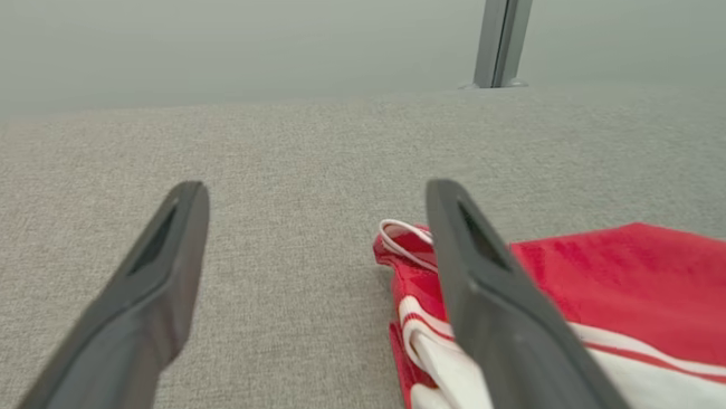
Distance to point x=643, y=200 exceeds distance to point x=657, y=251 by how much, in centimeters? 8.7cm.
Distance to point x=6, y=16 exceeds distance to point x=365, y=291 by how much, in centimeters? 36.6cm.
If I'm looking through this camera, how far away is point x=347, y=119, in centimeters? 40.6cm.
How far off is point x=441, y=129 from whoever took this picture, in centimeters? 39.1cm.
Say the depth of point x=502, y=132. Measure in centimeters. 38.7cm.
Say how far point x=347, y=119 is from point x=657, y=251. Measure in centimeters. 23.5cm.
